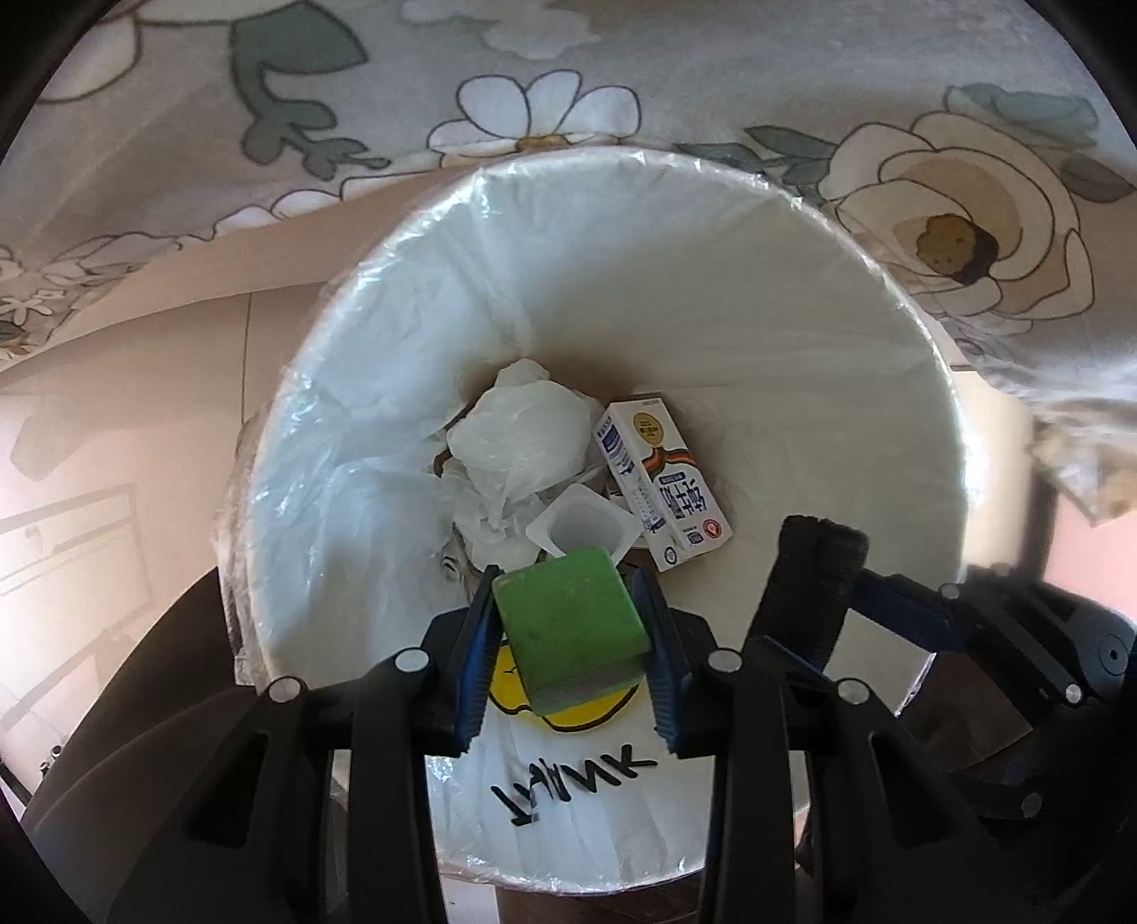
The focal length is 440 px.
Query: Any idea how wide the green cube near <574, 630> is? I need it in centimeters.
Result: about 2.9 centimeters
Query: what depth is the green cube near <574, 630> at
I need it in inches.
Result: about 3.6 inches
